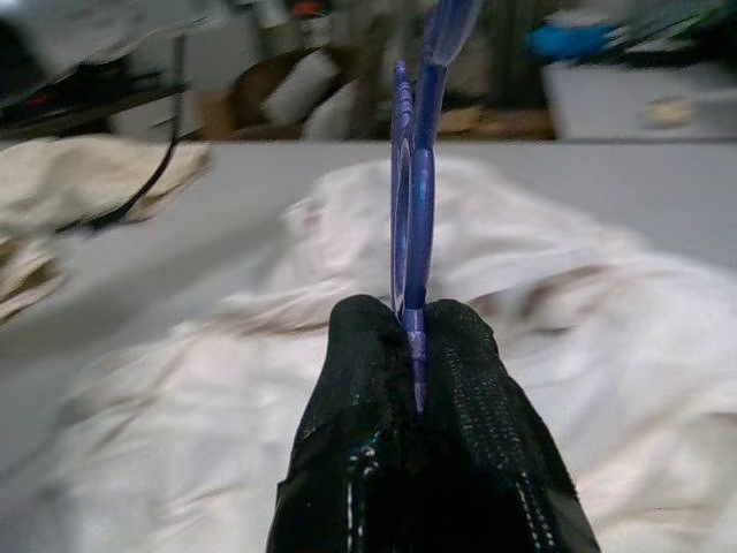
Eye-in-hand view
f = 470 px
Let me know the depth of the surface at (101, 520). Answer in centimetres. 21.7 cm
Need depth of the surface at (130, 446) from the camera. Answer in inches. 9.9 in
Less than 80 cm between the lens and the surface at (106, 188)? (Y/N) Y
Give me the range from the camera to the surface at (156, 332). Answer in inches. 13.5 in
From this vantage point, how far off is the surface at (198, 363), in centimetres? 30.5 cm
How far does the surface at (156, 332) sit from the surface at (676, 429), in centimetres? 32.1 cm
